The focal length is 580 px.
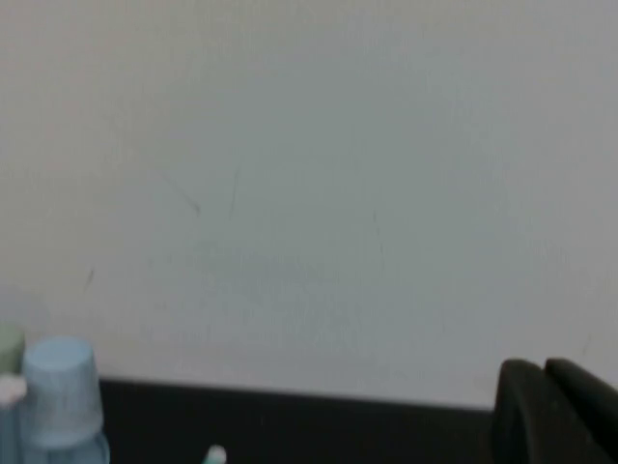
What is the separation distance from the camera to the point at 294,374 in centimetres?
76.4

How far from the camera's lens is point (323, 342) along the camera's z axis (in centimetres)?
74.3

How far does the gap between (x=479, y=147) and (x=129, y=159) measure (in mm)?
386

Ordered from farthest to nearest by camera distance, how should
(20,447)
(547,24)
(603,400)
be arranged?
(547,24) > (20,447) > (603,400)

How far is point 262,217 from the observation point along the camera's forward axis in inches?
26.62

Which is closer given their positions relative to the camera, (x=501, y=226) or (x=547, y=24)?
(x=547, y=24)

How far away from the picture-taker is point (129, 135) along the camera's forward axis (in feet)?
2.108

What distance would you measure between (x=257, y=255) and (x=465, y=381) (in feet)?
1.055

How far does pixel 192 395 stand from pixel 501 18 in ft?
1.834

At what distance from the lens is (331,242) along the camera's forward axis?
68.7 centimetres

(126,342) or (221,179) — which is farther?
(126,342)

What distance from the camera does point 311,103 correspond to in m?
0.627

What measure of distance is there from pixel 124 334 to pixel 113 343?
2.0cm

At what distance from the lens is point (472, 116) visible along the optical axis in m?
0.630

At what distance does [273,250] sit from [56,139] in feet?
0.886

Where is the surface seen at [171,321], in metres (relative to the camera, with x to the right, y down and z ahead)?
(-0.163, 0.105, 0.733)

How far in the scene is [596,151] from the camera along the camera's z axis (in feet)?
2.113

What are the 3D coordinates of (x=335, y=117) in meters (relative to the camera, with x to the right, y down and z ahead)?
(0.037, -0.131, 0.632)

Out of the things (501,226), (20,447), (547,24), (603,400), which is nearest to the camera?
(603,400)

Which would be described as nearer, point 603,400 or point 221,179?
point 603,400

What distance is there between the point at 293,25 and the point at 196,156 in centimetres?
17.4

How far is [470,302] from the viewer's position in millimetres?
716

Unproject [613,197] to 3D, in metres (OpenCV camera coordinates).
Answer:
(0.352, -0.046, 0.664)
